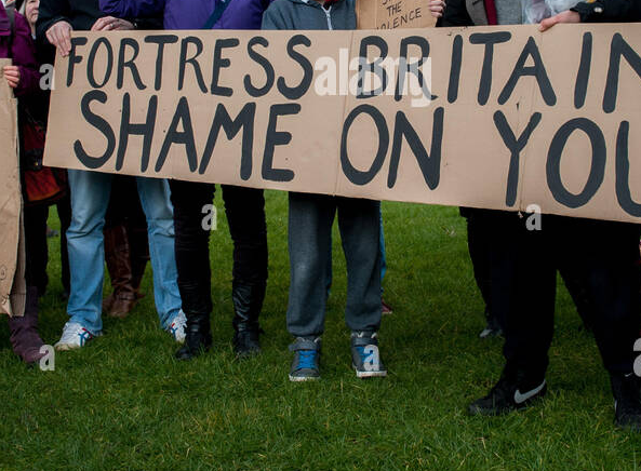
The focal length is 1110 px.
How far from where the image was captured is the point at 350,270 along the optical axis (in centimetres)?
455

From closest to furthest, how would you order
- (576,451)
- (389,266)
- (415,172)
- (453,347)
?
(576,451), (415,172), (453,347), (389,266)

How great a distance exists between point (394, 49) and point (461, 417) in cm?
139

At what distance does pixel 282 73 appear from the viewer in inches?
178

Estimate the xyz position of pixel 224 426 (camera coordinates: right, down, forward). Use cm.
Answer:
(-33, 66, 396)

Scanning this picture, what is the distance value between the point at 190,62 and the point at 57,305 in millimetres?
2210

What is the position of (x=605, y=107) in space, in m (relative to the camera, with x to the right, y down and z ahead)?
(0.97, -0.43, 3.68)

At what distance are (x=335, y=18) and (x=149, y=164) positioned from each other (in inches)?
40.6

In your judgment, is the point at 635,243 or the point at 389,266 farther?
the point at 389,266

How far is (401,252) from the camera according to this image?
777 centimetres

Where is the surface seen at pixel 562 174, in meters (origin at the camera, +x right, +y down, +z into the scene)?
(0.83, -0.21, 3.74)

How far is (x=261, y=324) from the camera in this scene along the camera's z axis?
564 centimetres

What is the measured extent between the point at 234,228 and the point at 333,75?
35.3 inches

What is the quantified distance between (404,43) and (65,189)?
2258 millimetres

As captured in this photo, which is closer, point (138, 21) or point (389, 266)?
point (138, 21)

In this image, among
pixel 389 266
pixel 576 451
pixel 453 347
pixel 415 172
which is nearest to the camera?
pixel 576 451

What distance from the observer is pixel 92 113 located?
16.3 ft

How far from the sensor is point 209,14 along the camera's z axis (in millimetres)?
4875

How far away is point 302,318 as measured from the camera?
178 inches

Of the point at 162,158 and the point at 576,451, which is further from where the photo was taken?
the point at 162,158

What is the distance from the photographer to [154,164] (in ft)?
15.9

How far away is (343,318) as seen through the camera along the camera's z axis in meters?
5.83

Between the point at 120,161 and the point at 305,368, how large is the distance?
126cm
